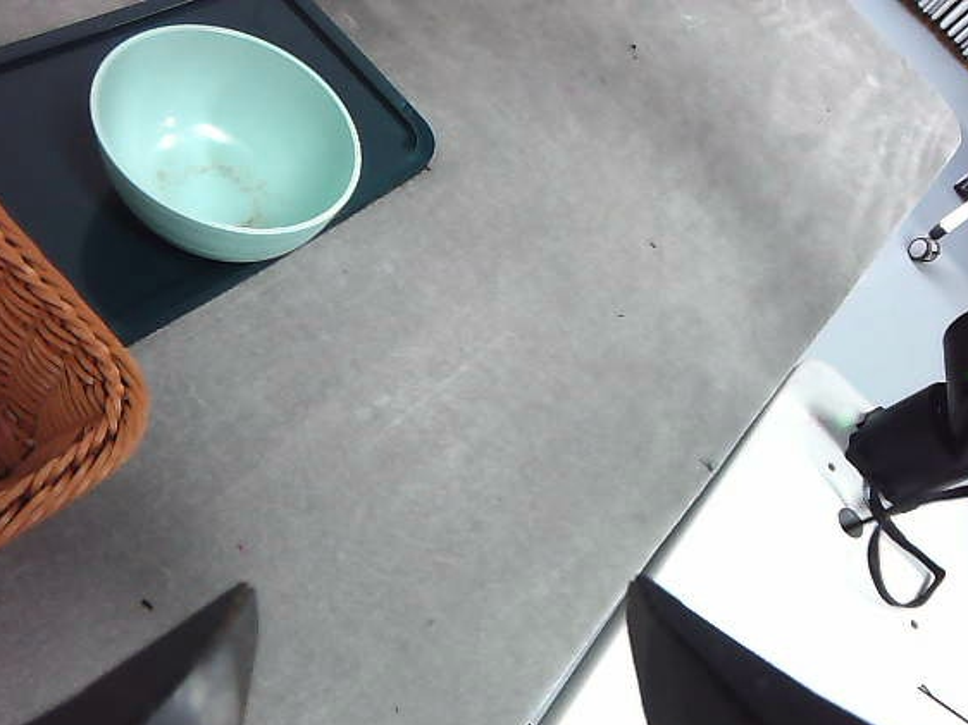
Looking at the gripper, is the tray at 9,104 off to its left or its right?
left

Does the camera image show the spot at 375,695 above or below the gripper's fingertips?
below

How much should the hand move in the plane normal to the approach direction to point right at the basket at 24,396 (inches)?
left 6.6, down 1.2

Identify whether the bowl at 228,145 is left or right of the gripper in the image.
left

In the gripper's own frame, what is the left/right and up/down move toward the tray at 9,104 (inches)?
left 8.4, up 3.1

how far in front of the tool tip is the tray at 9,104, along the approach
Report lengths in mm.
308

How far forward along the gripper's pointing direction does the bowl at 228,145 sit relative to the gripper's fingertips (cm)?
34.1

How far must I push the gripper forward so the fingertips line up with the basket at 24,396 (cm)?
18.9

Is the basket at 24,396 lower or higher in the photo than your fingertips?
higher

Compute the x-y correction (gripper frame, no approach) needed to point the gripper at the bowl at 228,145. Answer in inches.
left 4.6, up 2.3

